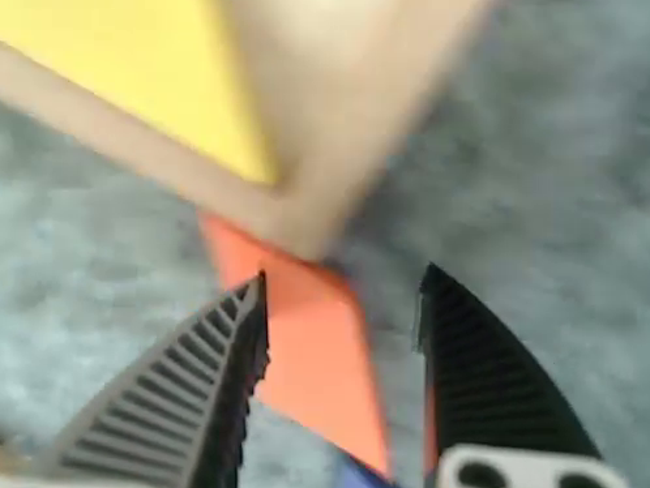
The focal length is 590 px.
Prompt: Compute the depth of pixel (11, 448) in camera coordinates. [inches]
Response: around 6 inches

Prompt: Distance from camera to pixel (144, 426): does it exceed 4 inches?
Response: no

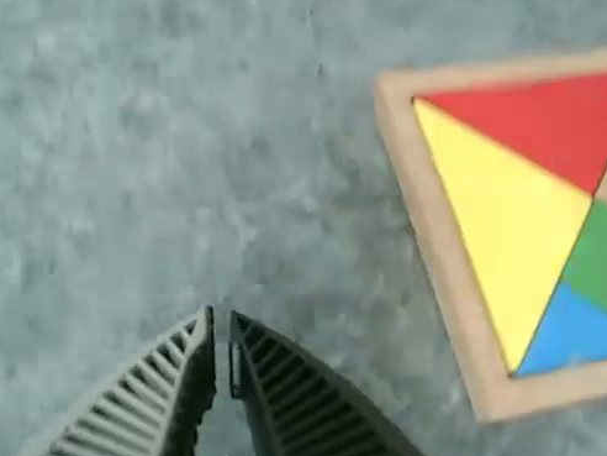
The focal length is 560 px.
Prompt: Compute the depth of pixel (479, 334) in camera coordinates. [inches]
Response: around 7 inches

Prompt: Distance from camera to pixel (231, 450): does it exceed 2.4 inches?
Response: yes

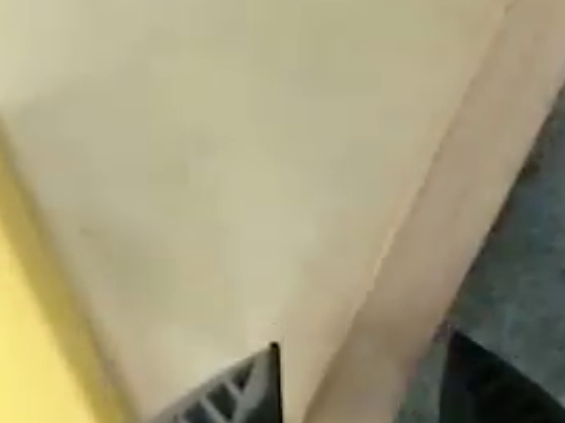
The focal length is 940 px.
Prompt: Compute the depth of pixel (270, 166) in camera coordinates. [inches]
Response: around 5 inches

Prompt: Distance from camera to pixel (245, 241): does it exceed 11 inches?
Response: no

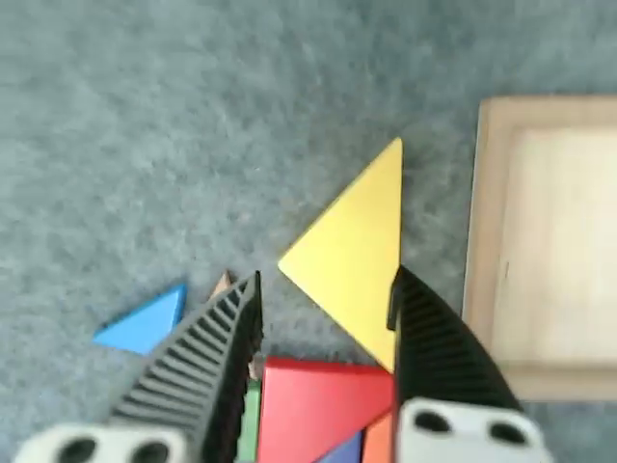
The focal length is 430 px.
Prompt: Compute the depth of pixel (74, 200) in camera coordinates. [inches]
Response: around 7 inches

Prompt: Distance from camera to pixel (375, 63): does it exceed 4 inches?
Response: yes

